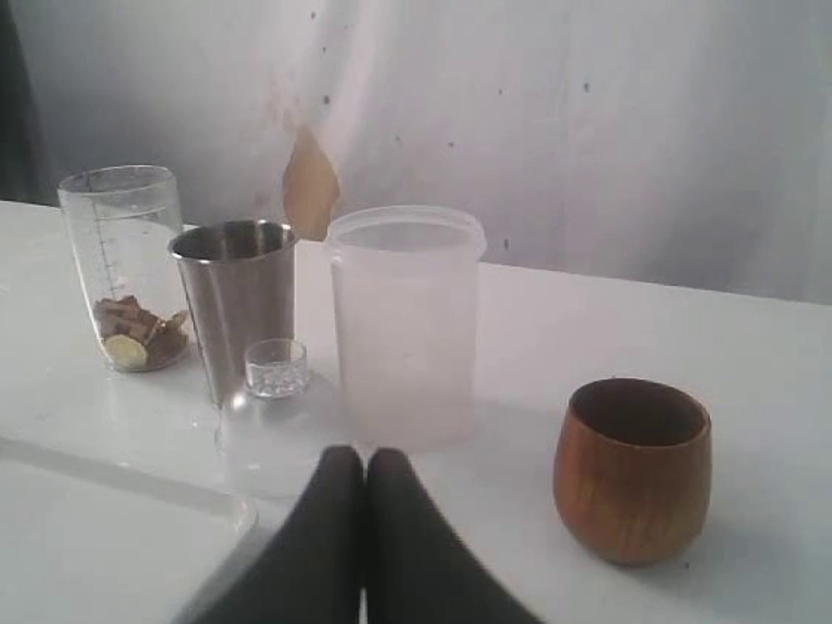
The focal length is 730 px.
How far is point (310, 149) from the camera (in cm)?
99.4
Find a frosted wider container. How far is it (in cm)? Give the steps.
Location: (404, 261)
Edges: (337, 328), (475, 328)
Apparent size = 475 - 337 = 138 px
Actual size ≈ 8.9 cm
Depth = focal length × actual size / apparent size = 730 × 8.9 / 138 = 47.1 cm
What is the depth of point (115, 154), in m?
1.169
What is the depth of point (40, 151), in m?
1.247
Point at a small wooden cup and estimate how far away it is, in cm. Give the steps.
Location: (634, 453)
Edges: (632, 379), (632, 565)
Apparent size = 565 - 379 = 186 px
Actual size ≈ 9.6 cm
Depth = focal length × actual size / apparent size = 730 × 9.6 / 186 = 37.7 cm
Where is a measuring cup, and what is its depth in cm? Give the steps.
Location: (122, 209)
Edges: (114, 167), (143, 370)
Apparent size = √((143 - 114)² + (370 - 167)²) = 205 px
Actual size ≈ 16.1 cm
Depth = focal length × actual size / apparent size = 730 × 16.1 / 205 = 57.3 cm
